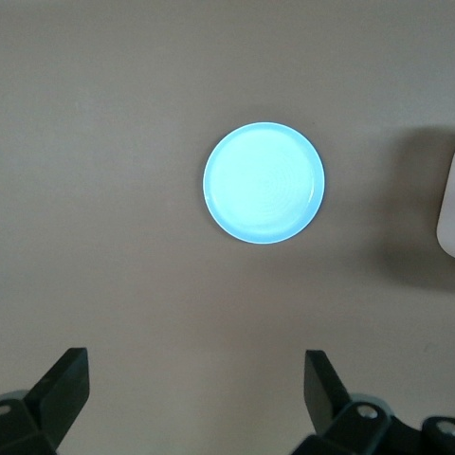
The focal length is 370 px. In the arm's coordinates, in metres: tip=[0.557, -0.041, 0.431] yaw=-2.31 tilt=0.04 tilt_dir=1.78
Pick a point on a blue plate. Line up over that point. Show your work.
Blue plate: at (263, 177)
Going straight down, the gripper lands at: (220, 236)
Offset right in the picture: about 0.070 m
Offset up in the picture: about 0.094 m
Picture right, in the arm's axes = (cos(yaw), sin(yaw)) = (cos(-2.31), sin(-2.31)) = (-0.674, -0.739)
Picture up, in the arm's axes = (-sin(yaw), cos(yaw)) = (0.739, -0.674)
Move = offset right * picture right + offset up * picture up = 0.070 * (-0.674, -0.739) + 0.094 * (0.739, -0.674) = (0.022, -0.115) m
Goal = tip + move = (0.557, -0.041) + (0.022, -0.115) = (0.579, -0.156) m
Length of the move = sqrt(0.022^2 + (-0.115)^2) = 0.117 m
Lined up before moving (within 0.02 m)? 0.117 >= 0.02, so no
